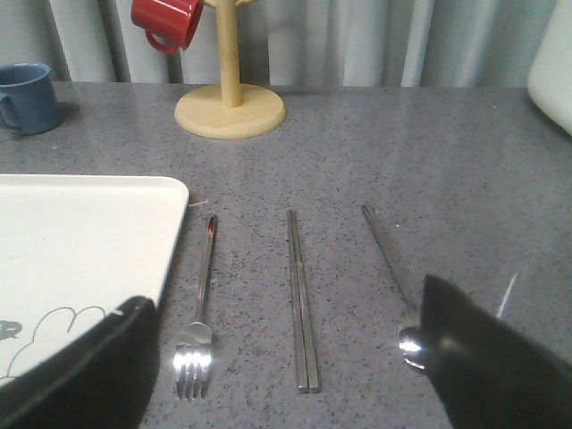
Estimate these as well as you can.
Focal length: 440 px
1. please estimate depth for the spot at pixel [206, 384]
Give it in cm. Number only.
29
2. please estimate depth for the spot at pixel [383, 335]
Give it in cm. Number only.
32
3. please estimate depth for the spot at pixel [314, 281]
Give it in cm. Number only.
36
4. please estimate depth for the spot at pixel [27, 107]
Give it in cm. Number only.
53
